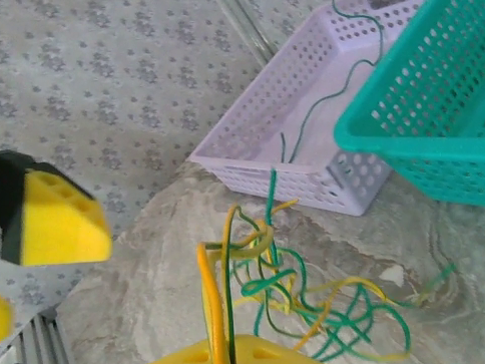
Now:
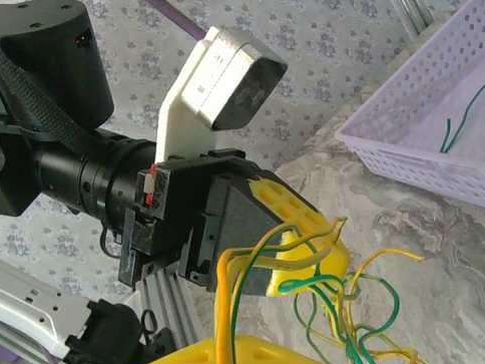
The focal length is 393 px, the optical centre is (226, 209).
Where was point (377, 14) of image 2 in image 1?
[230, 48]
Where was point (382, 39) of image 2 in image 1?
[238, 70]
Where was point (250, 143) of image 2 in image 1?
[122, 176]
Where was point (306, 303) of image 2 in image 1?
[177, 325]
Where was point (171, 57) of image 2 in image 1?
[26, 94]
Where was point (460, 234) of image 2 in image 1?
[302, 235]
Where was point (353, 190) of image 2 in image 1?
[216, 208]
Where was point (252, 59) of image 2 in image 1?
moved
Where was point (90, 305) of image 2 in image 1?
out of view
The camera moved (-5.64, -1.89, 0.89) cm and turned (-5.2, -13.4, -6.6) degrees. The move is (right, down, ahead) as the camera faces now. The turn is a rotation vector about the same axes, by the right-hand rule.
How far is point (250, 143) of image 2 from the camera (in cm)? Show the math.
Match in image 1: (122, 176)
Lens distortion: small
With the camera's turn undone = (122, 176) rotated by (5.2, 13.4, 6.6) degrees = (222, 135)
Shift in x = 222 - 250 = -28 px
Pixels from centre = 222 - 226 = -4 px
Depth = (focal length * move right - pixels from centre * move ahead) / shift = (393 * (-5.64) - (-4) * 0.89) / (-28) = (-2216.52 - (-3.56)) / (-28) = -2212.96 / (-28) = 79.0 cm
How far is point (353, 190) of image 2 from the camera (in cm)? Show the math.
Match in image 1: (216, 208)
Lens distortion: small
With the camera's turn undone = (216, 208) rotated by (5.2, 13.4, 6.6) degrees = (311, 176)
Shift in x = 311 - 353 = -42 px
Pixels from centre = 311 - 226 = 85 px
Depth = (focal length * move right - pixels from centre * move ahead) / shift = (393 * (-5.64) - 85 * 0.89) / (-42) = (-2216.52 - 75.65) / (-42) = -2292.17 / (-42) = 54.6 cm
